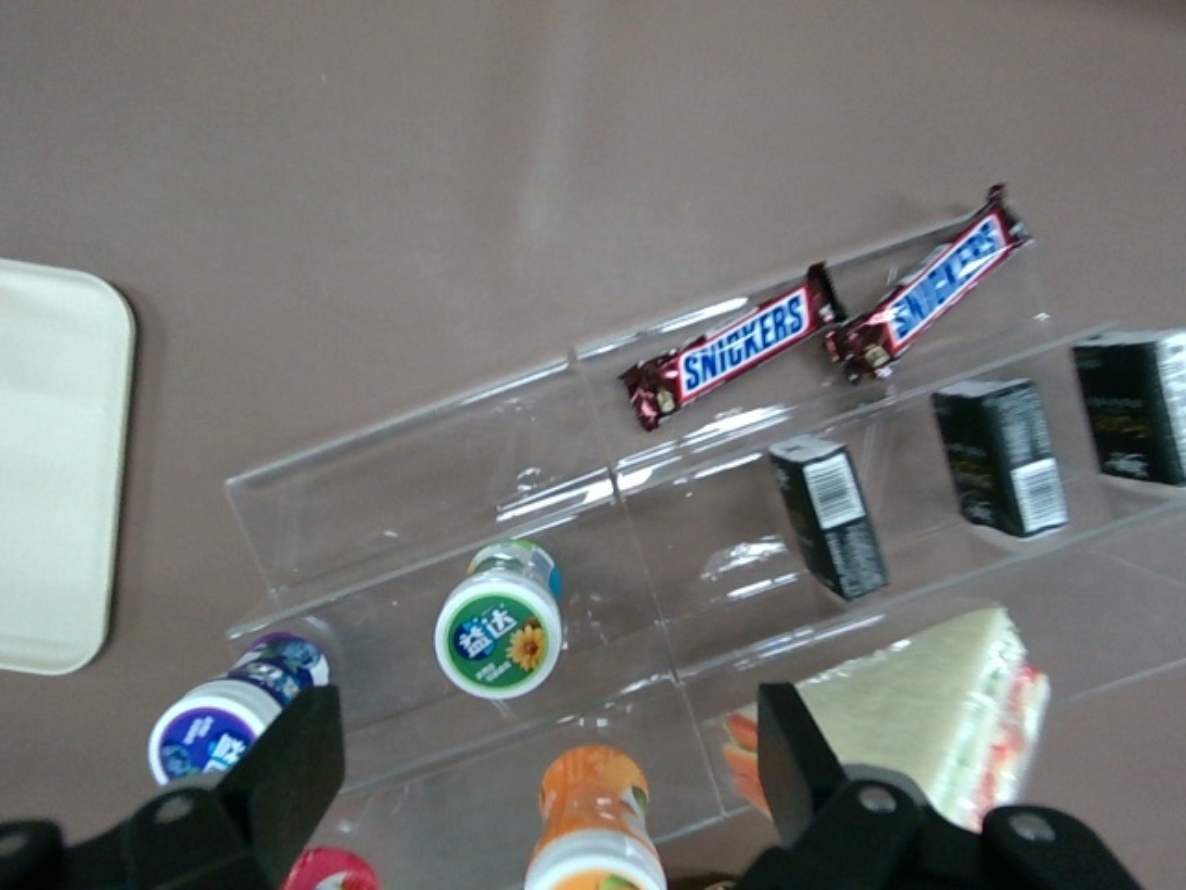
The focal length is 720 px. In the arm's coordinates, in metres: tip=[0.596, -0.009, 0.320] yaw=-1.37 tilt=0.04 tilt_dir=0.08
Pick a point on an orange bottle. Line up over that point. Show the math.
Orange bottle: pixel (597, 835)
Going straight down, the gripper lands at: (587, 483)
Offset right in the image ≈ 0.006 m
Offset up in the image ≈ -0.105 m
Image right, in the arm's axes = (cos(yaw), sin(yaw)) = (cos(-1.37), sin(-1.37)) = (0.199, -0.980)
Image up, in the arm's axes = (-sin(yaw), cos(yaw)) = (0.980, 0.199)
Move = offset right × image right + offset up × image up = 0.006 × (0.199, -0.980) + (-0.105) × (0.980, 0.199) = (-0.102, -0.027) m
Target = tip + move = (0.596, -0.009) + (-0.102, -0.027) = (0.494, -0.036) m
Distance to move = √((-0.102)² + (-0.027)²) = 0.106 m
Lined up before the move (within 0.02 m)? 0.106 ≥ 0.02, so no
